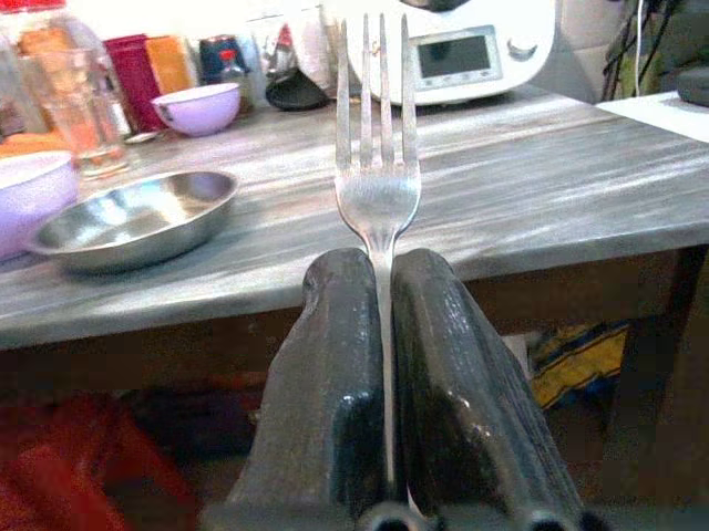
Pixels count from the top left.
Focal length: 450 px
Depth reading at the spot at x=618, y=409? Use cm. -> 43.0 centimetres
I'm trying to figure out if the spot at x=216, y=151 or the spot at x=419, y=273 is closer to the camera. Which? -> the spot at x=419, y=273
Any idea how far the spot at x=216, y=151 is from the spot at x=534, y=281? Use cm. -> 52.3 centimetres
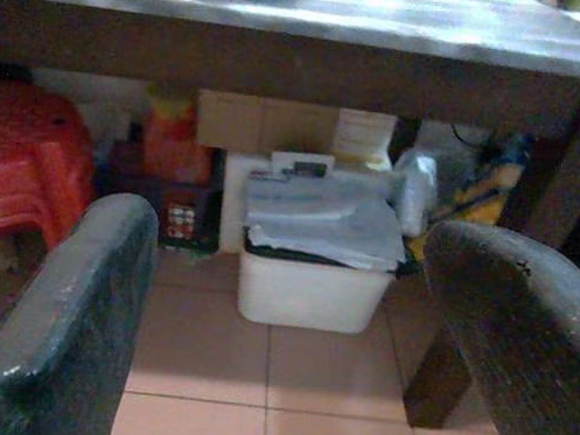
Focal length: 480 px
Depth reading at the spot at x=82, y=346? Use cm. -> 6.2 centimetres
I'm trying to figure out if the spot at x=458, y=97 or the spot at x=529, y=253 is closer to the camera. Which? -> the spot at x=529, y=253
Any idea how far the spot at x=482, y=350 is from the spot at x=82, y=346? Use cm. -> 6.6 centimetres
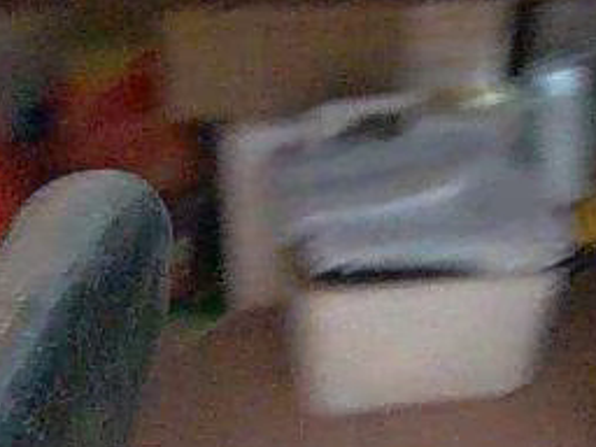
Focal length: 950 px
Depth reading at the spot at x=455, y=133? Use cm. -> 116.8 centimetres
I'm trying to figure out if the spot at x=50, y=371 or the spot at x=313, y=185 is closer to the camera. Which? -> the spot at x=50, y=371
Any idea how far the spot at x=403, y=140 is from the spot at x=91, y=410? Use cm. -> 109.0 centimetres
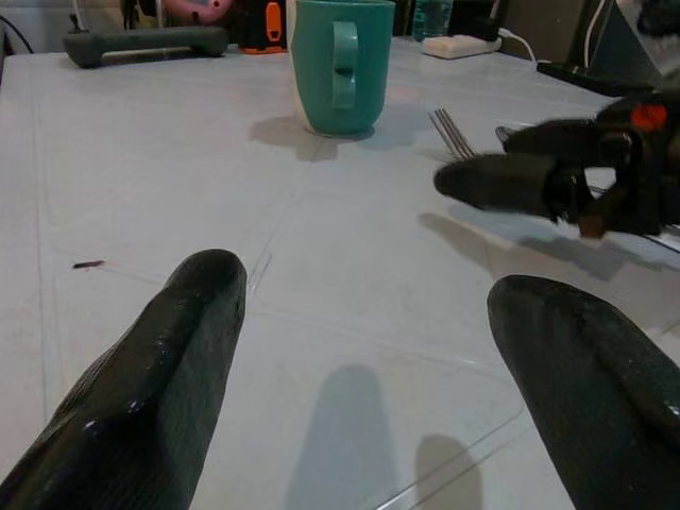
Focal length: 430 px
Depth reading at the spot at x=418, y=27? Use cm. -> 81.8 centimetres
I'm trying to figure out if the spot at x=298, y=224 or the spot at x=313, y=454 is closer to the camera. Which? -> the spot at x=313, y=454
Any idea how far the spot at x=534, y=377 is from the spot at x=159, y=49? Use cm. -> 68.6 centimetres
